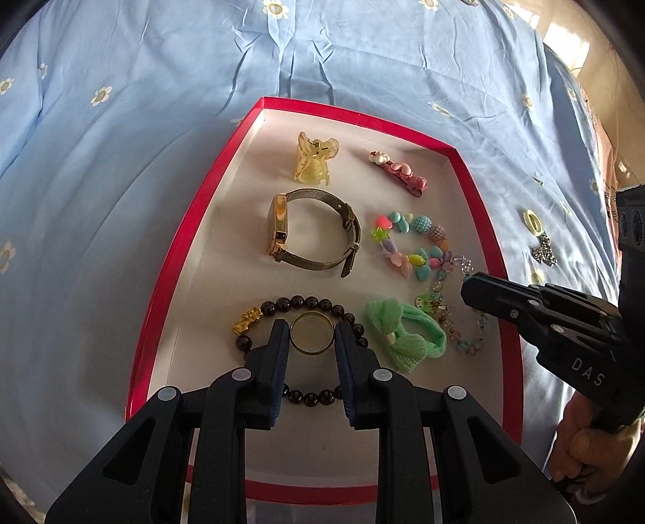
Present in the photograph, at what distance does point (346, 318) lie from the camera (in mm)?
134

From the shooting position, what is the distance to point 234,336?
0.121 meters

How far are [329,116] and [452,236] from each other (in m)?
0.162

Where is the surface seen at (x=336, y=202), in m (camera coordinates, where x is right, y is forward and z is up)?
(0.018, 0.169, 0.044)

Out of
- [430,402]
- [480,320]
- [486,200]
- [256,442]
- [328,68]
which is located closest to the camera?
[430,402]

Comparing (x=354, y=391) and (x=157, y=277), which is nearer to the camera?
(x=354, y=391)

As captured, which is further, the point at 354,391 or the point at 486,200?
the point at 486,200

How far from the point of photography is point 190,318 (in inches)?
4.78

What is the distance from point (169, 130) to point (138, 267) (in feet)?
0.603

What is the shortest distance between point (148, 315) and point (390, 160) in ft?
0.740

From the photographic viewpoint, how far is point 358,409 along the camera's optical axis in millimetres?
68

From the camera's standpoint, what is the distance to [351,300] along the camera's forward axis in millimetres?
143

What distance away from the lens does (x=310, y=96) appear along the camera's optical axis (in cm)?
27.3

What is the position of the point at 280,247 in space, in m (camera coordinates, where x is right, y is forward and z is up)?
(-0.016, 0.134, 0.010)

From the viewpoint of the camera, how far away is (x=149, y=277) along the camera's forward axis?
0.120 meters

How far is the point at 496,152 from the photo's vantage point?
0.280 m

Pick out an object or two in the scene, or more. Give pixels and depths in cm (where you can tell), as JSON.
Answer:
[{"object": "light blue bedsheet", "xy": [161, 120], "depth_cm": 22.3}, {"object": "bright window", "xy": [564, 36]}]

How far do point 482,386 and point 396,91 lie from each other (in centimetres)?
40.9
